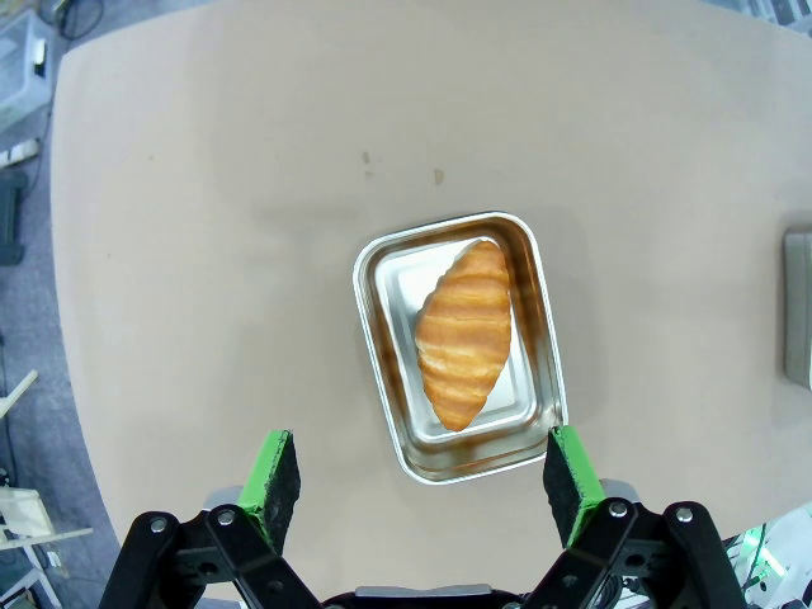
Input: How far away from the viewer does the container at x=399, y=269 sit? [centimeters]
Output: 35.4 centimeters.
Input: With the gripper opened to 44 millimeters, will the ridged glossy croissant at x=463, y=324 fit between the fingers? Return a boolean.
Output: False
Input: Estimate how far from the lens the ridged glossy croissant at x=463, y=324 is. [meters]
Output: 0.319 meters.
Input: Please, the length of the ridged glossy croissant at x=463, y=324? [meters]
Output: 0.132 meters.
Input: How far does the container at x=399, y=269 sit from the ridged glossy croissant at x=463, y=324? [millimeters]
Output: 71 millimeters.
